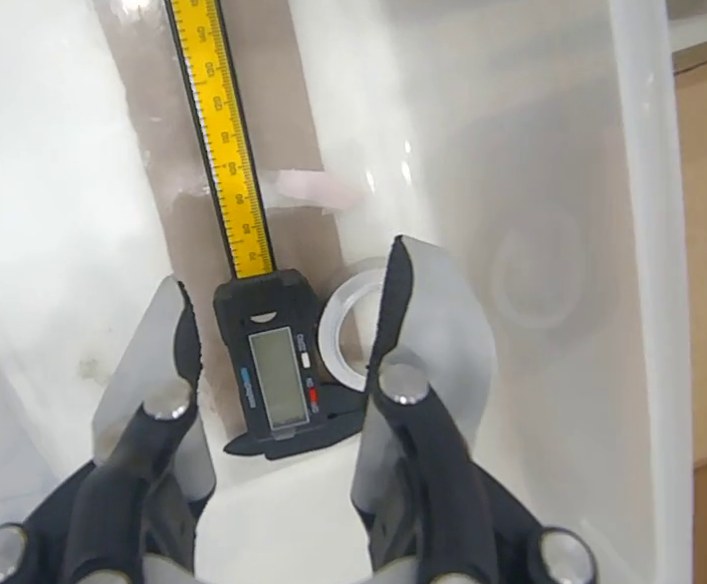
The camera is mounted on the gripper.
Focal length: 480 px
[request] need distance the digital caliper at (208, 79) to pixel (546, 575)
[reply] 0.14 m
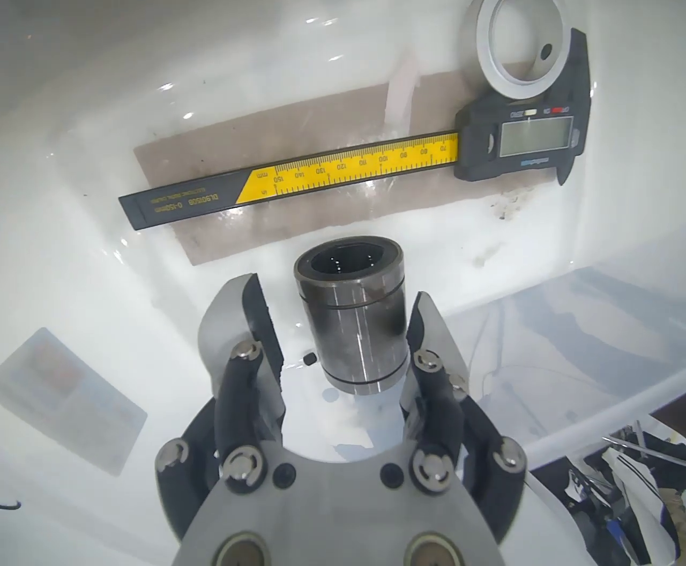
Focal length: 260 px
[request] need distance the digital caliper at (348, 167) to pixel (599, 407)
[reply] 0.15 m
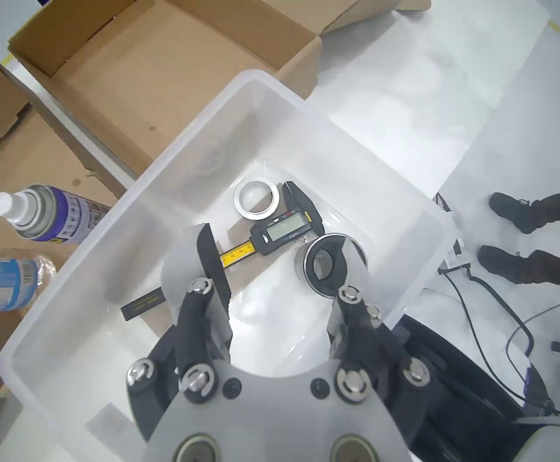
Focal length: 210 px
[request] need distance the bin at (262, 79) to pixel (472, 440)
[reply] 0.87 m
